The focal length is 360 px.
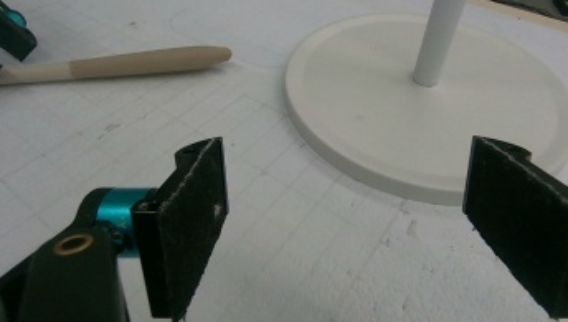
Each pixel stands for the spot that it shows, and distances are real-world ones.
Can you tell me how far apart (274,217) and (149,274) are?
0.127 m

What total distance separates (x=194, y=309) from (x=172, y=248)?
10.7 cm

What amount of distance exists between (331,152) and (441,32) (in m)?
0.106

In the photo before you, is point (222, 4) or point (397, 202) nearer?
point (397, 202)

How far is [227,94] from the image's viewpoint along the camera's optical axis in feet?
0.873

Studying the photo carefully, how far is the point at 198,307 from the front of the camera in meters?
0.165

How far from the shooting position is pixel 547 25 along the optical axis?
334 millimetres

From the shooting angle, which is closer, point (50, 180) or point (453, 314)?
point (453, 314)

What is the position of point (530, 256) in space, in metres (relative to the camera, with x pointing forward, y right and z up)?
(0.075, 0.054, -0.021)

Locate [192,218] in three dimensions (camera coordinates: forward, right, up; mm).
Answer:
(81, -20, -13)

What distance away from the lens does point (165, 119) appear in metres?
0.250

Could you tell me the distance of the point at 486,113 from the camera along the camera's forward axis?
23.0 centimetres

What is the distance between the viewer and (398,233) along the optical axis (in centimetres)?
18.6

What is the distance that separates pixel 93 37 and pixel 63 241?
31.7 cm

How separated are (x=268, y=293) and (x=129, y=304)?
2.44 inches

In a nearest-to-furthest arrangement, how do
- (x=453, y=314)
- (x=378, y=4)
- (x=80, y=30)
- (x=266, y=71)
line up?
(x=453, y=314), (x=266, y=71), (x=80, y=30), (x=378, y=4)

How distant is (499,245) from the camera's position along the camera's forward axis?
0.086 meters

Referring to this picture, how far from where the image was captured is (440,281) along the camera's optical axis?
6.65 inches

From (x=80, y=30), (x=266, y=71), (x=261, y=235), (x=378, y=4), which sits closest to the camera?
(x=261, y=235)

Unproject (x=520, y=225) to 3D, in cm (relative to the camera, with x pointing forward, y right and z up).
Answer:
(7.7, 5.3, -1.5)

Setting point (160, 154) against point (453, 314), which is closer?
point (453, 314)

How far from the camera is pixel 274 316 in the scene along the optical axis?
16.2cm

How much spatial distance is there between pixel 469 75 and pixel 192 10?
0.874 feet
